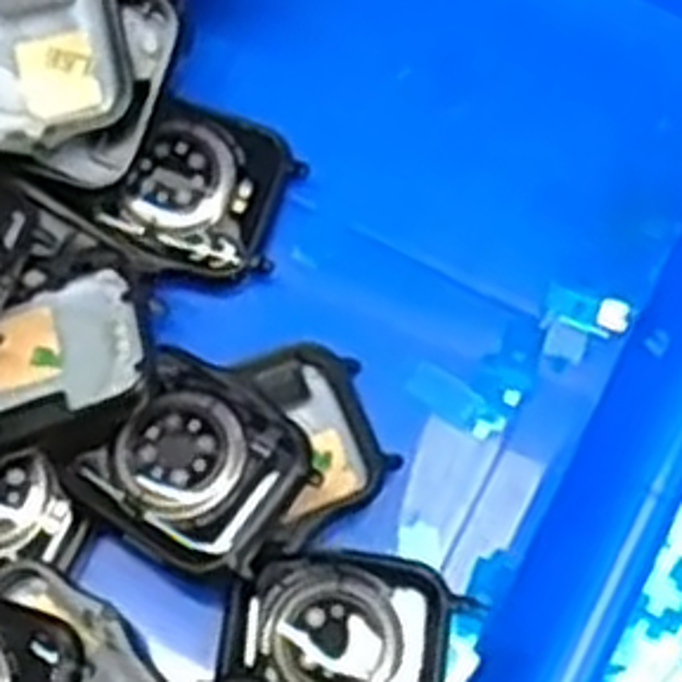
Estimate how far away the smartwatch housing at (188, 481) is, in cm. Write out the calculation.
Endpoints: (123, 417), (274, 525)
Actual size ≈ 3.6 cm
Size in the image = √((274 − 123)² + (525 − 417)²) = 186 px
Focal length ≈ 1600 px
Distance from the camera = focal length × actual size ÷ size in the image = 1600 × 3.6 ÷ 186 = 31.0 cm
